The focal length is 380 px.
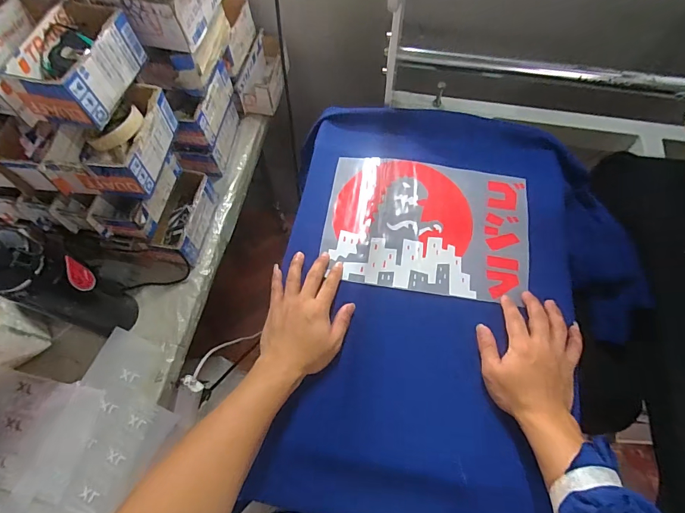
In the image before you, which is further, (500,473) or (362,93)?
(362,93)

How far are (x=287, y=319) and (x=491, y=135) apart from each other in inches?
18.00

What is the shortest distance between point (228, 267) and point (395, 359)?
0.999 metres

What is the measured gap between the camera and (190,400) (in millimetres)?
688

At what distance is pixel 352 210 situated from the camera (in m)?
0.587

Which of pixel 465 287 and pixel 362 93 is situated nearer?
pixel 465 287

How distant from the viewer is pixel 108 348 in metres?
0.625

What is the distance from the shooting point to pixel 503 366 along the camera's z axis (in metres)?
0.452

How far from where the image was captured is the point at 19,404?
0.590m

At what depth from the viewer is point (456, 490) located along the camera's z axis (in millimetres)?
434

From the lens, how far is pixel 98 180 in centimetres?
52.5

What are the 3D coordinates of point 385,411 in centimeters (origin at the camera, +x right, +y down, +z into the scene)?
(5.5, 19.7, 47.6)

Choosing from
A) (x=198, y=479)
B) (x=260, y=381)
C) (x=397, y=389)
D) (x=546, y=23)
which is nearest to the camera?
(x=198, y=479)

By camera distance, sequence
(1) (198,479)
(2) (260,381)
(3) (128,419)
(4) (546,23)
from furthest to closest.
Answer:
(4) (546,23)
(3) (128,419)
(2) (260,381)
(1) (198,479)

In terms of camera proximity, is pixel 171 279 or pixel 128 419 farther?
pixel 171 279

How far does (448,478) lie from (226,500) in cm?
25.1

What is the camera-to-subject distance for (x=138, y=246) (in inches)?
25.44

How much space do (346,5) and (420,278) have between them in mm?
565

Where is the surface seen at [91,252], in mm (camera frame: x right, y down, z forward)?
(-460, -7, 689)

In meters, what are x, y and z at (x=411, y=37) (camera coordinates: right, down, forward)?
(0.149, -0.469, 0.806)

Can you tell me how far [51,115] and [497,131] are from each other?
66.3 centimetres

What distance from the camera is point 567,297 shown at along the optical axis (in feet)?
1.703

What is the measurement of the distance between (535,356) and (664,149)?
2.173ft
